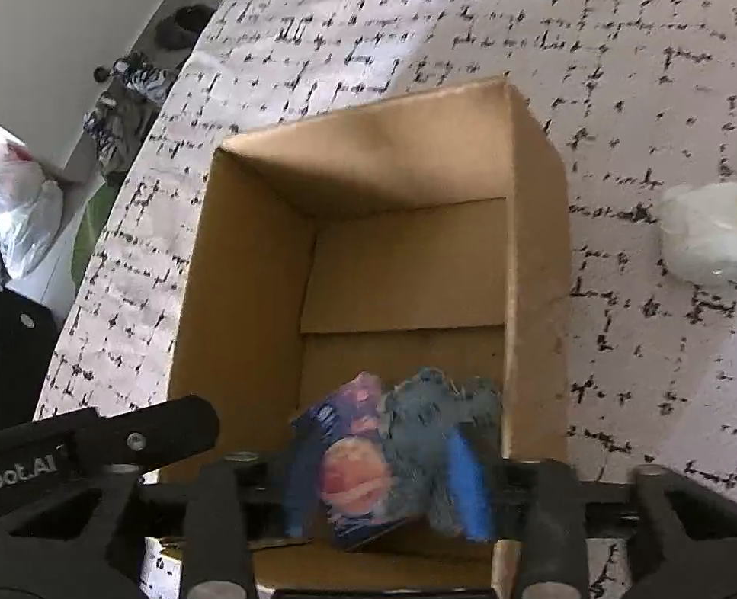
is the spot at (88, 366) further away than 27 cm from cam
yes
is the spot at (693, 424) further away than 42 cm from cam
no
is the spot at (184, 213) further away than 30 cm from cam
yes
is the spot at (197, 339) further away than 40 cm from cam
no
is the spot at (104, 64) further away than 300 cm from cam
no
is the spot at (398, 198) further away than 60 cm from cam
no
